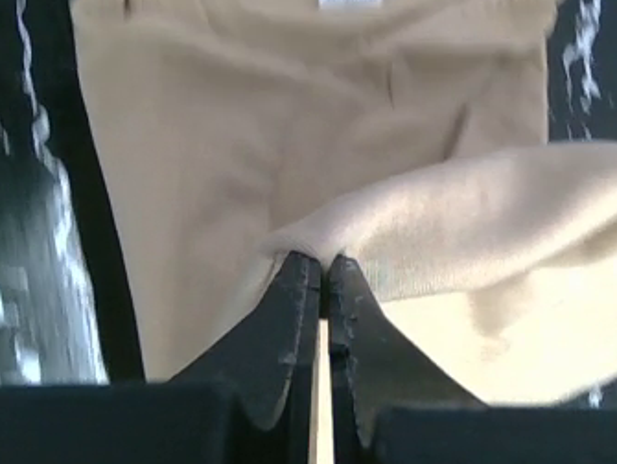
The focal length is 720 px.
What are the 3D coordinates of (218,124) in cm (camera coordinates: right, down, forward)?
(-3.5, -4.2, 27.9)

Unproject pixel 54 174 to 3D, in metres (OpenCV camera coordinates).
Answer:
(-0.093, -0.022, 0.266)

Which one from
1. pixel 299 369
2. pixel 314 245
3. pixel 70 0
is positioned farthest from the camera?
pixel 70 0

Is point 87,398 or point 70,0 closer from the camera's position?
point 87,398

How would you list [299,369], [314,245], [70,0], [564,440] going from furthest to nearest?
[70,0] > [314,245] > [299,369] > [564,440]

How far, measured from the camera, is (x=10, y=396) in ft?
0.11

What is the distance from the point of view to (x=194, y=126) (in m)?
0.28

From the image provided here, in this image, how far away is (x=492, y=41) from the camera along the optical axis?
32.9 cm

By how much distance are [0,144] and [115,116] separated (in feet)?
0.13

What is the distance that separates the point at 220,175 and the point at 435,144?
10.4cm

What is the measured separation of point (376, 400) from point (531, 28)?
0.31 metres

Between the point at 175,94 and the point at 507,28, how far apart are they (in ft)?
0.54

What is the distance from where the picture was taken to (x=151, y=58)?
264 millimetres

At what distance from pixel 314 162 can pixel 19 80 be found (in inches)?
4.60

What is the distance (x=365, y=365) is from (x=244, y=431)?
48 mm

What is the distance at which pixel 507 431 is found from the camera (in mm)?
33

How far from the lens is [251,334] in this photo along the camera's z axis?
0.322 feet

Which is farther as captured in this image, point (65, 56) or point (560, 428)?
point (65, 56)

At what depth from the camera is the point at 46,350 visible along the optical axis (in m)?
0.28

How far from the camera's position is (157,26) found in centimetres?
26.1

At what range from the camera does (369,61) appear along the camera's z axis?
305 millimetres

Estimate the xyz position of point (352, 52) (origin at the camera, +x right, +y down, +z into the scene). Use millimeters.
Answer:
(19, -77, 302)

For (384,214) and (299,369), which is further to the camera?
(384,214)
